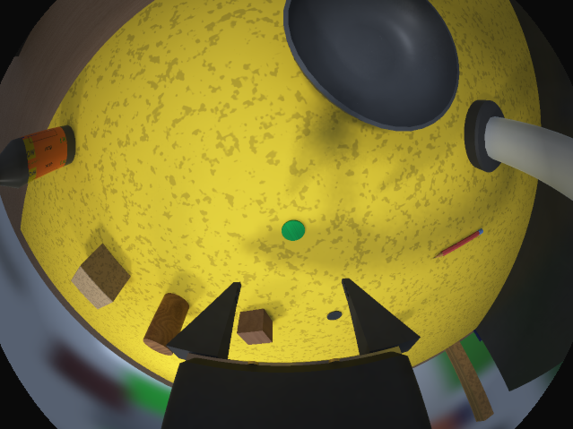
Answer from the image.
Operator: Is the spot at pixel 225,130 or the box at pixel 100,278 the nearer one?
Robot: The spot at pixel 225,130.
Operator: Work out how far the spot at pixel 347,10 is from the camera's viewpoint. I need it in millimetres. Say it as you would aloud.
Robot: Ninety-two millimetres.
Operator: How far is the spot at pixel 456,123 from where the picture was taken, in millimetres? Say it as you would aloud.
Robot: One hundred thirty-eight millimetres.
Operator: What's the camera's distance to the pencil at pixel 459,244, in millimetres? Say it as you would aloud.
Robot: Two hundred four millimetres.
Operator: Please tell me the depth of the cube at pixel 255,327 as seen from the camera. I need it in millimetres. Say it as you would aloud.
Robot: Two hundred sixteen millimetres.
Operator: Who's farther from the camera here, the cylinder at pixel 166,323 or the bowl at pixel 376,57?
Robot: The cylinder.
